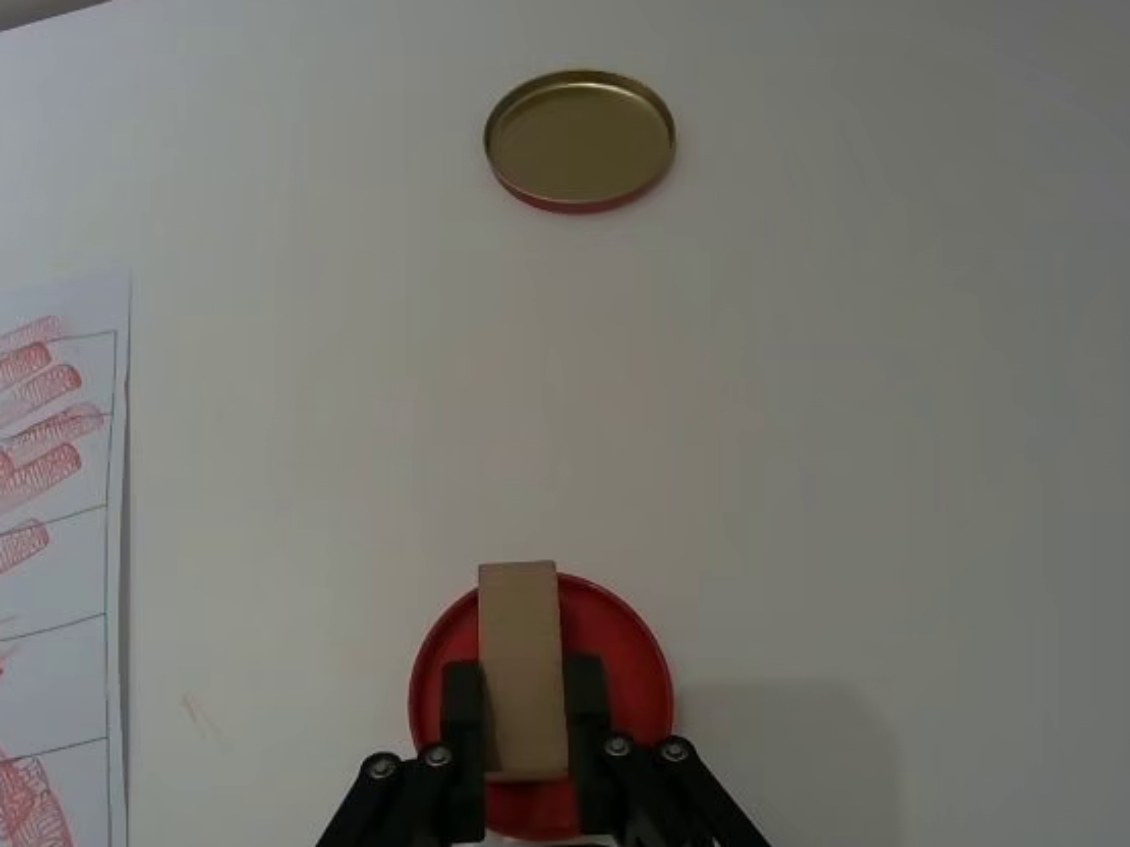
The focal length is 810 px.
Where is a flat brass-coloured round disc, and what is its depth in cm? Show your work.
Position in the image: (583, 139)
Endpoints: (483, 141), (676, 141)
Span in pixels = 676 - 483 = 193 px
True span ≈ 6.7 cm
Depth = focal length × true span / span in pixels = 810 × 6.7 / 193 = 28.1 cm
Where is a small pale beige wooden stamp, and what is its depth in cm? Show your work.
Position in the image: (522, 664)
Endpoints: (515, 562), (528, 781)
Span in pixels = √((528 - 515)² + (781 - 562)²) = 219 px
True span ≈ 4.3 cm
Depth = focal length × true span / span in pixels = 810 × 4.3 / 219 = 15.9 cm
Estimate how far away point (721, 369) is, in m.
0.24
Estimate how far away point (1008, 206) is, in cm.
25.8
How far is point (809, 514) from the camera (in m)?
0.22
